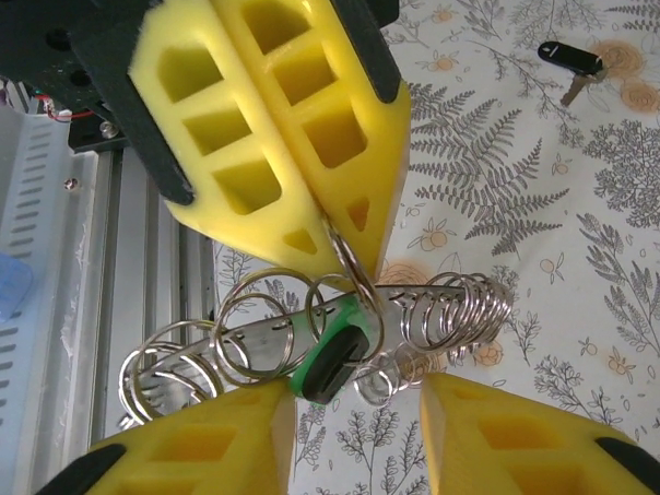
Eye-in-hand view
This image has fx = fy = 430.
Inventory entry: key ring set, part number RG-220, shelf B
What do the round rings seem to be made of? Shiny metal
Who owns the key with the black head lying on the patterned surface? Can't tell from the photo
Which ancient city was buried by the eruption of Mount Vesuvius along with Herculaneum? Pompeii
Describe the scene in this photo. Yellow gripper fingers reach over a surface covered in a pattern of ferns and flowers, with a green and black object on a metal ring near the middle. Many silvery rings hang in groups to either side, and a key with a black head lies at the upper right. Metal rails and a pale blue slotted panel are on the left.
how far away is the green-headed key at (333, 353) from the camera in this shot 0.085 metres
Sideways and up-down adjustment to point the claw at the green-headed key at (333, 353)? left by 0.005 metres; up by 0.014 metres
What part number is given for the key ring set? RG-220
